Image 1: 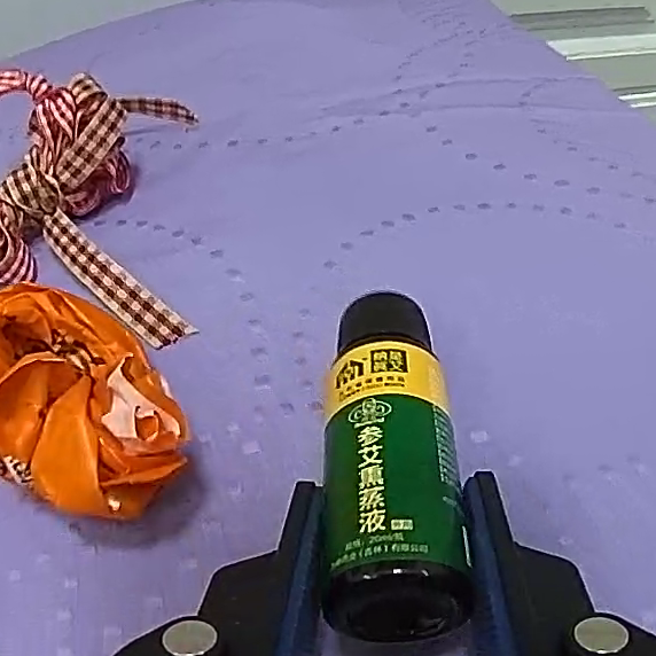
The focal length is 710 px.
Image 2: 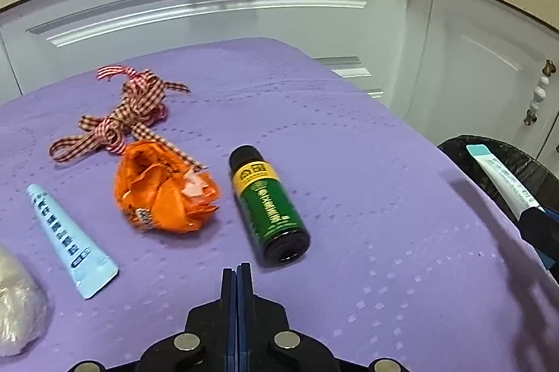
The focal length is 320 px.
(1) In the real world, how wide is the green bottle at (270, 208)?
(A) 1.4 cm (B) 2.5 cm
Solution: B
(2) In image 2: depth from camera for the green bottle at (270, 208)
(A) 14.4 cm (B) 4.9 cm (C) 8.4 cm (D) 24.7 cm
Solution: A
